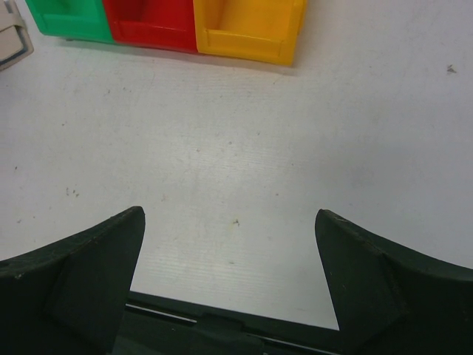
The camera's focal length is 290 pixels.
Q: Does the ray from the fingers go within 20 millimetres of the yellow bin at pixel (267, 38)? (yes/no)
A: No.
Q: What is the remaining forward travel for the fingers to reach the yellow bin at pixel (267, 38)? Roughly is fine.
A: 26 centimetres.
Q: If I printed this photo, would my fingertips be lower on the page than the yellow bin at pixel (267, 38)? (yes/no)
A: Yes.
